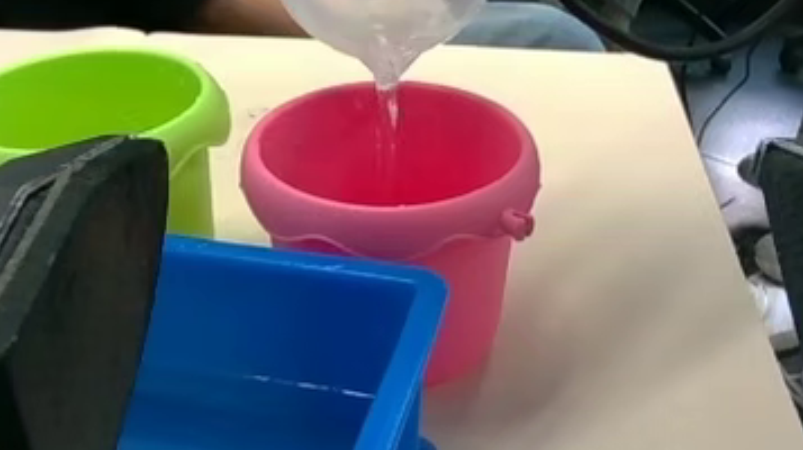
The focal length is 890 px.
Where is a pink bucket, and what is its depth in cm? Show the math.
Pixel: (338, 183)
Edge pixels: (302, 97), (505, 279)
Size in the image = sqrt((505 - 302)^2 + (279 - 97)^2) = 273 px
Physical size: about 11.2 cm
Distance from the camera = focal length * physical size / size in the image = 890 * 11.2 / 273 = 36.5 cm
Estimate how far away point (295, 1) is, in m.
0.338
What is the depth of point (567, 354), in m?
0.369
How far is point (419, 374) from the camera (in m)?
0.249
